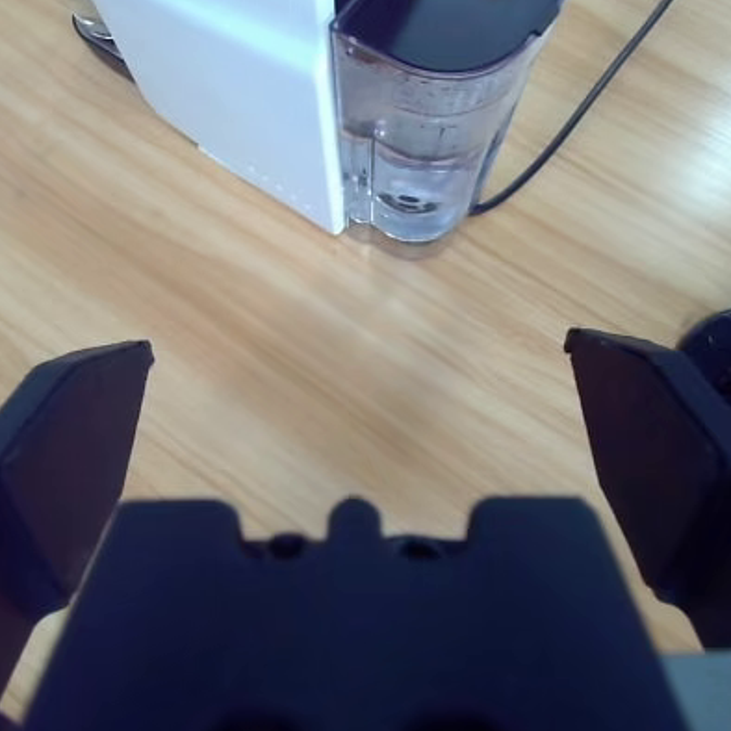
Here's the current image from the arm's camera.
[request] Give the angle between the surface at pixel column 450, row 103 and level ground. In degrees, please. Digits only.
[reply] 88
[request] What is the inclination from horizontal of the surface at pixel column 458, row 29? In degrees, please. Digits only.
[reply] 1
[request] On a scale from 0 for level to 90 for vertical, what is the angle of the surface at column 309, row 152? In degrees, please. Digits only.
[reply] 89
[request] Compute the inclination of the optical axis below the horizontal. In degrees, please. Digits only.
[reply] 75
